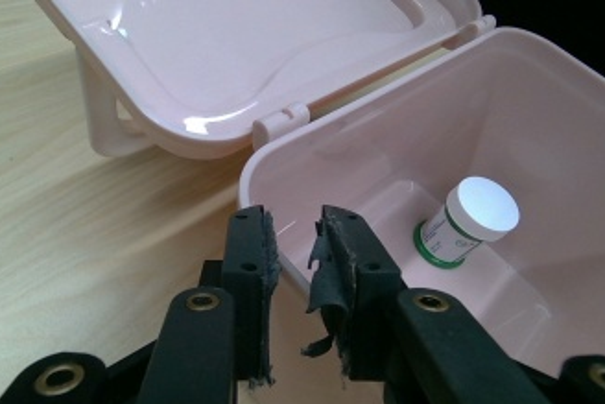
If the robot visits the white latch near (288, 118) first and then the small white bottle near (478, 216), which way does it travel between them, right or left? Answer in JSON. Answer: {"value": "right"}
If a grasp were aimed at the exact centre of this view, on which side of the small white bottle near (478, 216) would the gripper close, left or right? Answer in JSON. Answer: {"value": "left"}
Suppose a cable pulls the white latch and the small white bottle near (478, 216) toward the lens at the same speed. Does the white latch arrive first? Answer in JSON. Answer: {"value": "yes"}
